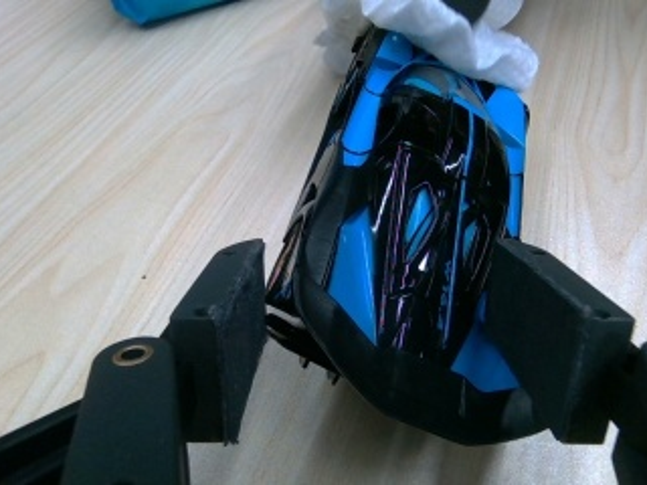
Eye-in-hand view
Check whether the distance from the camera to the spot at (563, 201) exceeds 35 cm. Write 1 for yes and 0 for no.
0
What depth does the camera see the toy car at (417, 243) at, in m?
Approximately 0.088 m.
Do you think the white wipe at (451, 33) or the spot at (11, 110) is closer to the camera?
The white wipe at (451, 33).
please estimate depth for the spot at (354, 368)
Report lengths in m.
Approximately 0.077 m.
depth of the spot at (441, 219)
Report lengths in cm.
Approximately 9.1 cm.
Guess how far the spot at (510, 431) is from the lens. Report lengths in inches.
Approximately 3.2 in.
